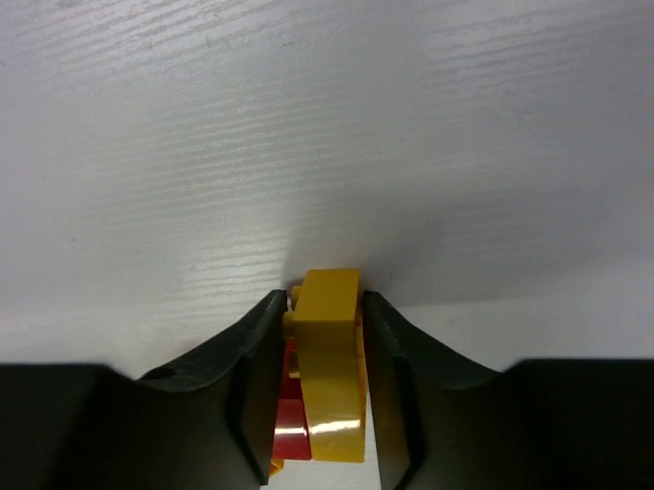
Does the yellow-and-red brick at (332, 388) fall at a range of less than 0.29 meters from the camera? Yes or no? -> yes
What depth would a depth sensor at the camera report for the spot at (125, 33)? In m, please. -> approximately 0.119 meters
Estimate the camera's range to the spot at (169, 294). In m, please. -> approximately 0.159 meters
Identify whichever of the spot at (160, 197) and the spot at (652, 132) lies farther from the camera. -> the spot at (160, 197)
camera to the spot at (651, 319) distance pls
In m, please. -> approximately 0.138 meters
How far off is the yellow-and-red brick at (332, 388) from the spot at (160, 197)? In m, please. -> approximately 0.088 meters
